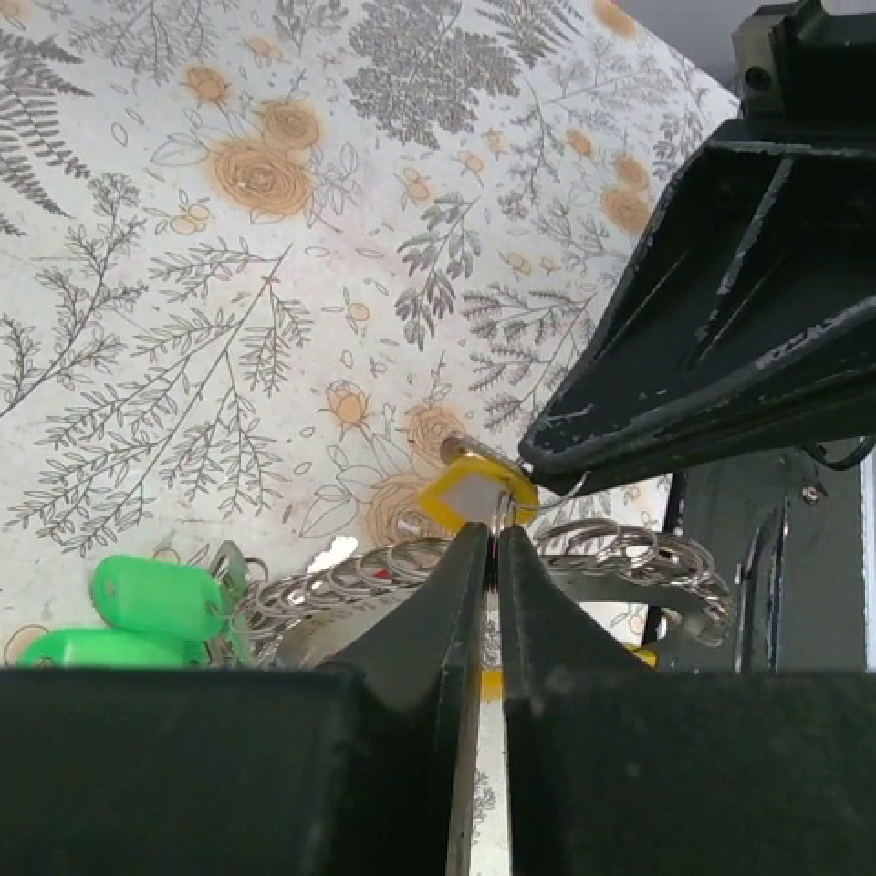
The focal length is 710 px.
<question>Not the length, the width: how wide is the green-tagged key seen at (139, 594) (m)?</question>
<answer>About 0.02 m.</answer>
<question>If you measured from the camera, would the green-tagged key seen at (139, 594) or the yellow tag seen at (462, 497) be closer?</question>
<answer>The yellow tag.</answer>
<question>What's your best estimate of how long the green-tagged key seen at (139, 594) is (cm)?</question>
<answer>About 4 cm.</answer>
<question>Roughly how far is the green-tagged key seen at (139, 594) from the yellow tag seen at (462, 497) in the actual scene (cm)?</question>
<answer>About 12 cm.</answer>
